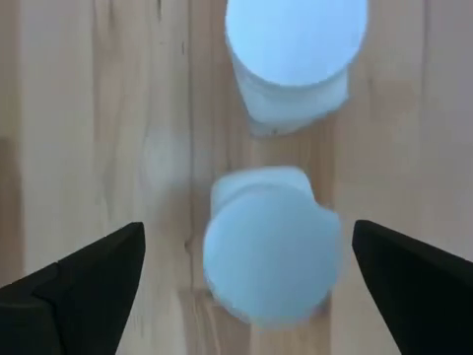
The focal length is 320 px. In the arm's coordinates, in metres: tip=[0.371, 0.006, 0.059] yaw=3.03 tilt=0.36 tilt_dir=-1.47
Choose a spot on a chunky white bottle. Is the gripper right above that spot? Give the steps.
Chunky white bottle: pixel (272, 247)
Spot straight below the gripper: (249, 236)
Error right in the image ≈ 0.006 m
Error up in the image ≈ 0.002 m
Image right, in the arm's axes = (cos(yaw), sin(yaw)) = (cos(3.03), sin(3.03)) = (-0.994, 0.111)
Image up, in the arm's axes = (-sin(yaw), cos(yaw)) = (-0.111, -0.994)
Move = error right × image right + error up × image up = 0.006 × (-0.994, 0.111) + 0.002 × (-0.111, -0.994) = (-0.006, -0.001) m
Target = tip + move = (0.371, 0.006) + (-0.006, -0.001) = (0.365, 0.005) m
Distance to move = √((-0.006)² + (-0.001)²) = 0.006 m
Lined up (within 0.02 m)? 0.006 < 0.02, so yes
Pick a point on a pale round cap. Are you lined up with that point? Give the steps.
Pale round cap: pixel (294, 37)
Spot straight below the gripper: (249, 236)
Error right in the image ≈ 0.013 m
Error up in the image ≈ 0.057 m
Image right, in the arm's axes = (cos(yaw), sin(yaw)) = (cos(3.03), sin(3.03)) = (-0.994, 0.111)
Image up, in the arm's axes = (-sin(yaw), cos(yaw)) = (-0.111, -0.994)
Move = error right × image right + error up × image up = 0.013 × (-0.994, 0.111) + 0.057 × (-0.111, -0.994) = (-0.019, -0.055) m
Target = tip + move = (0.371, 0.006) + (-0.019, -0.055) = (0.352, -0.049) m
Distance to move = √((-0.019)² + (-0.055)²) = 0.058 m
Lined up (within 0.02 m)? 0.058 ≥ 0.02, so no
